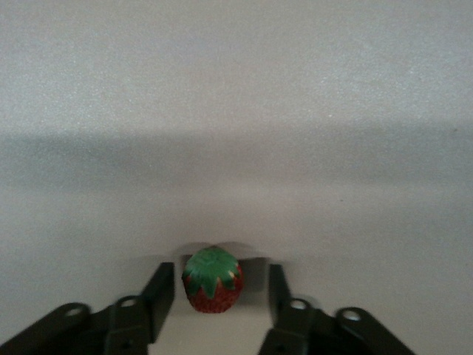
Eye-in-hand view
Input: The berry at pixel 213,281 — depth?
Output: approx. 13.7cm
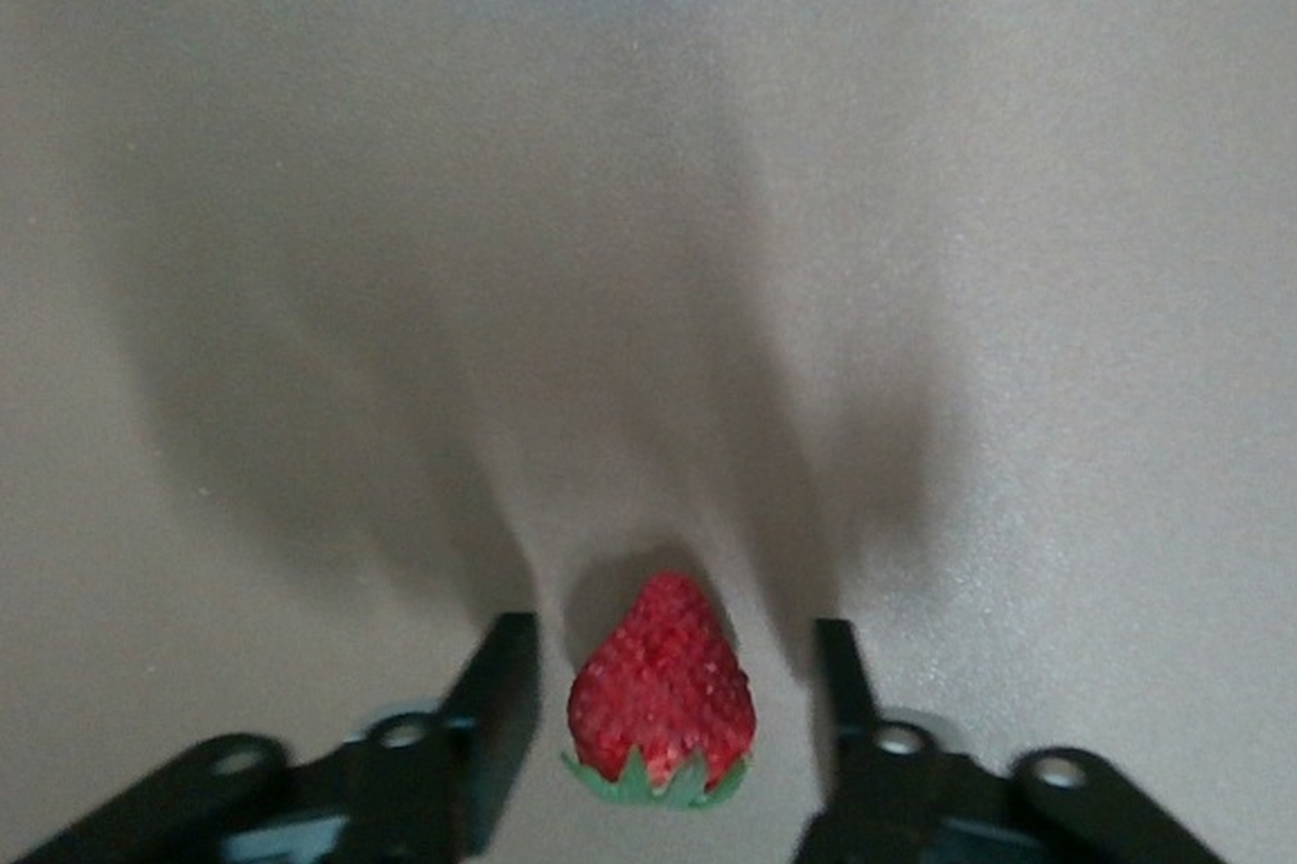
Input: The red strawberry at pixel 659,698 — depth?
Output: approx. 13.6cm
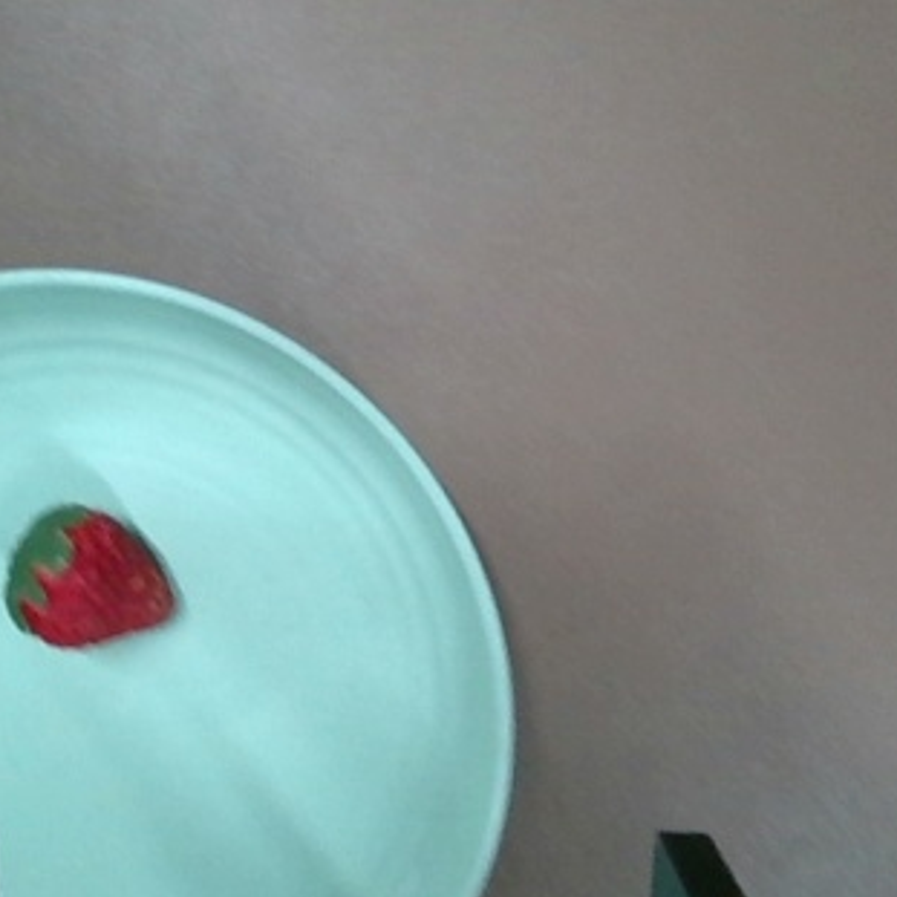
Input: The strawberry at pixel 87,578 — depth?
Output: approx. 23.7cm
